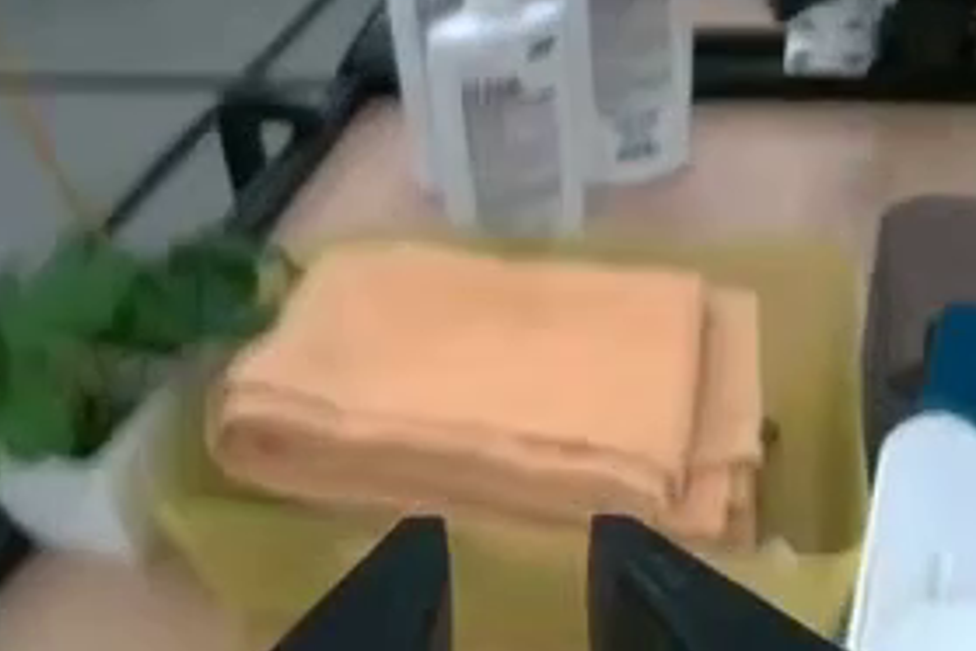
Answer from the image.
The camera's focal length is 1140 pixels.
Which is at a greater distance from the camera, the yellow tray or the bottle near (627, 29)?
The bottle.
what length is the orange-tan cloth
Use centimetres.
19 centimetres.
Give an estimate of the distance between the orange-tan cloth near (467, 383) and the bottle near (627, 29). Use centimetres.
28 centimetres.
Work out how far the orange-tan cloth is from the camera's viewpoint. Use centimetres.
41 centimetres.
